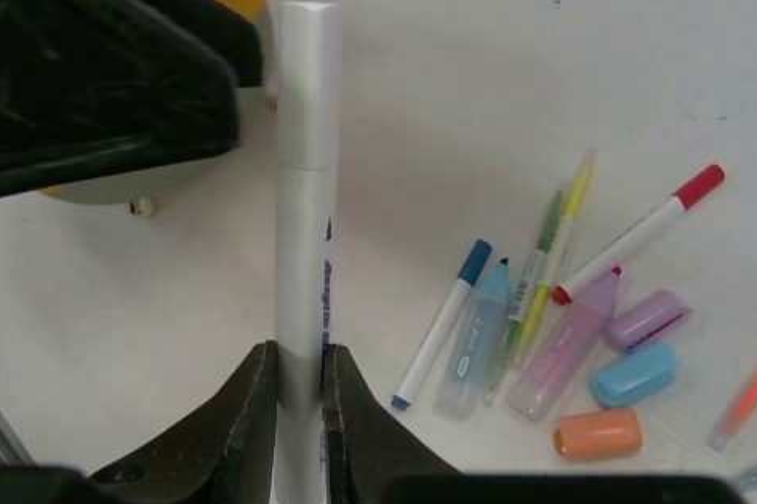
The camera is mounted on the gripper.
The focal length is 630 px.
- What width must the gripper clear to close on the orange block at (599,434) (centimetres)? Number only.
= 2.5
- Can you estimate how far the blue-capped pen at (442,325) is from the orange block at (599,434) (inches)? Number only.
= 4.5
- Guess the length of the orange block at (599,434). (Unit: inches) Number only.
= 1.7
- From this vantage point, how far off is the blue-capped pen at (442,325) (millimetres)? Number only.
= 404
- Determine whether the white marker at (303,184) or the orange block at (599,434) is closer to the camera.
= white marker
